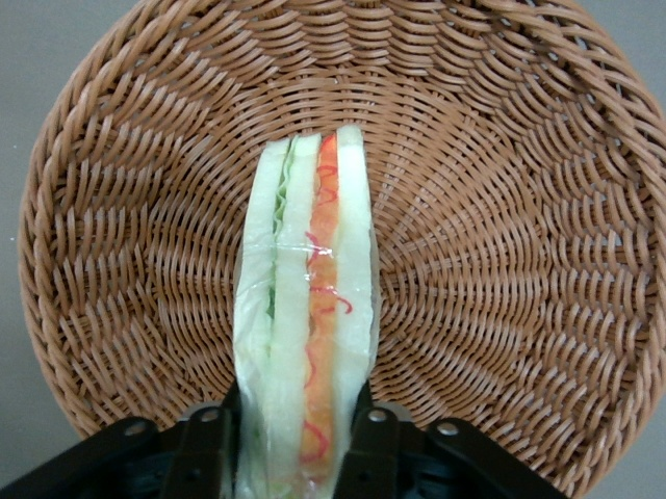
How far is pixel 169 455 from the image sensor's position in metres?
0.106

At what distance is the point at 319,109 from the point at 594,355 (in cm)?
18.0

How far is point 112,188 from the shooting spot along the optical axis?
0.193 metres

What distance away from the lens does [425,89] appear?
19.6 centimetres

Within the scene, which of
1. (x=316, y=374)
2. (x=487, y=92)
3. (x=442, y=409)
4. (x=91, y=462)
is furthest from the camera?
(x=442, y=409)

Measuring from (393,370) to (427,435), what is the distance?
119mm

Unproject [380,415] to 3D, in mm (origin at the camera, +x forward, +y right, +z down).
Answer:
(116, 13, 46)

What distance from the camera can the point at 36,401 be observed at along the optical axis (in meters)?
0.257

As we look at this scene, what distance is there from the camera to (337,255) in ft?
0.478

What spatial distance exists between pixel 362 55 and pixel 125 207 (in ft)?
0.455

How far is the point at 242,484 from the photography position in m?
0.125

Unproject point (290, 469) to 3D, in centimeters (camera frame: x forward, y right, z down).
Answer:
(12.4, -1.4, 6.6)

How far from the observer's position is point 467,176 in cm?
20.2

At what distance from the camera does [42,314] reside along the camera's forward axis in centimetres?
18.4

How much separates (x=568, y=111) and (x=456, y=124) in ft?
0.161

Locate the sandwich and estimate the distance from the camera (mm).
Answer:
[307, 313], 138 mm

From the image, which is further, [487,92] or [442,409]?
[442,409]

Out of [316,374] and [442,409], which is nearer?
[316,374]
